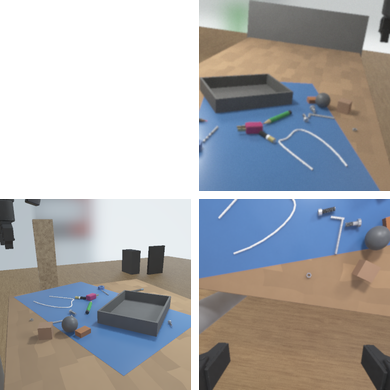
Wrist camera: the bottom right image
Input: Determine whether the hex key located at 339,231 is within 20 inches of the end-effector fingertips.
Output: Yes.
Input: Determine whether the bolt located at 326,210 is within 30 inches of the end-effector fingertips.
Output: Yes.
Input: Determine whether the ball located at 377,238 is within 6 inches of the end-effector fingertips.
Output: No.
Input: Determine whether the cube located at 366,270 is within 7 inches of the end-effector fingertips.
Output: No.
